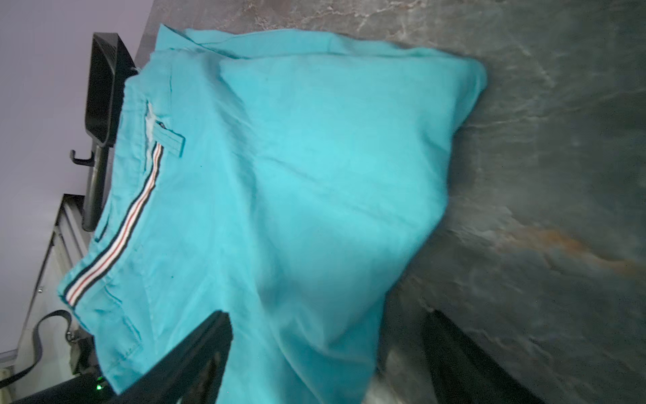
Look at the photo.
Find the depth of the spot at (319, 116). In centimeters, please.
I'd say 10 cm.
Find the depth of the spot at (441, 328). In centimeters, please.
I'd say 8 cm.
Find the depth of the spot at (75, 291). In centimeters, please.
I'd say 18 cm.
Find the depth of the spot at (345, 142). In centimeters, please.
I'd say 9 cm.
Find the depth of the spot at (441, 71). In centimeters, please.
I'd say 8 cm.
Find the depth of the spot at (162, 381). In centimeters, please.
I'd say 6 cm.
